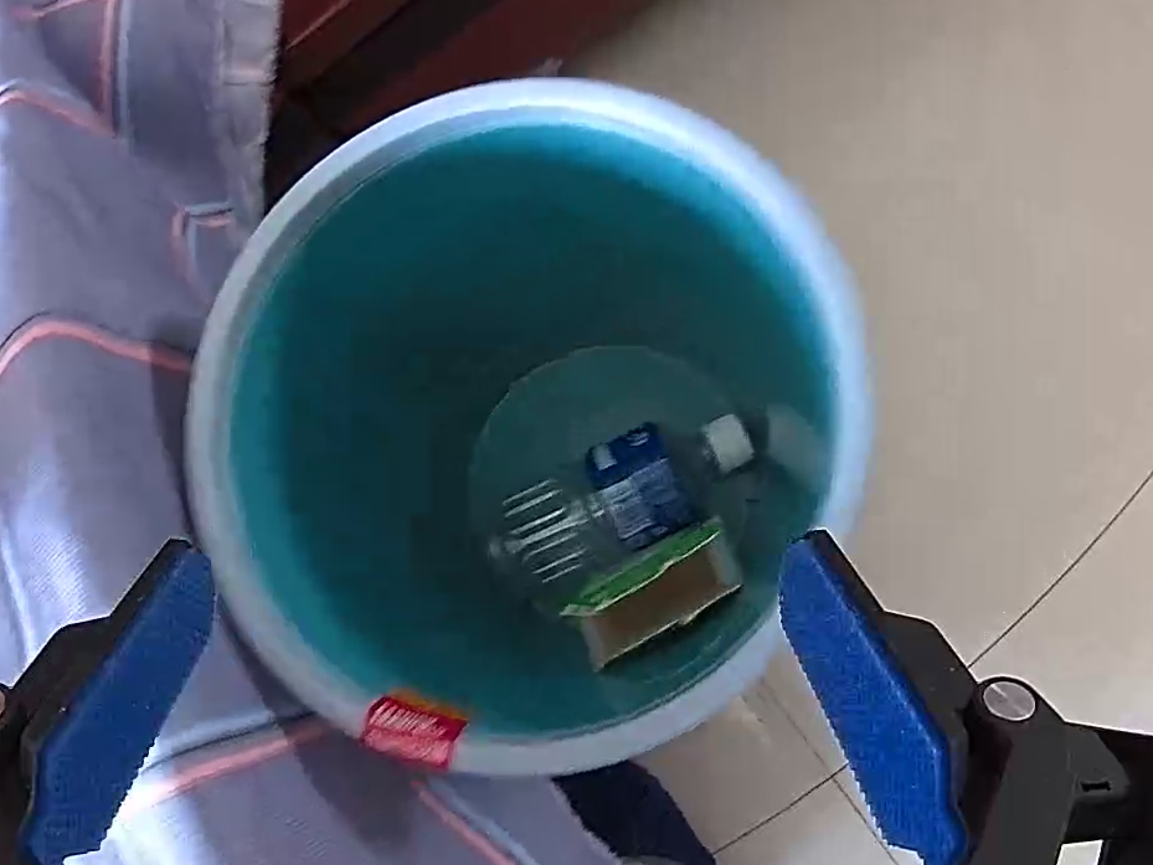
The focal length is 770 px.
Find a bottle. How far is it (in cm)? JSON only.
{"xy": [636, 484], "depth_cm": 39.2}
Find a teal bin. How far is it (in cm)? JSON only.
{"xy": [519, 272], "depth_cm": 38.1}
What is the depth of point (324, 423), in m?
0.33
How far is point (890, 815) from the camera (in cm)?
6.7
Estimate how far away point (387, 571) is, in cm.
33.2
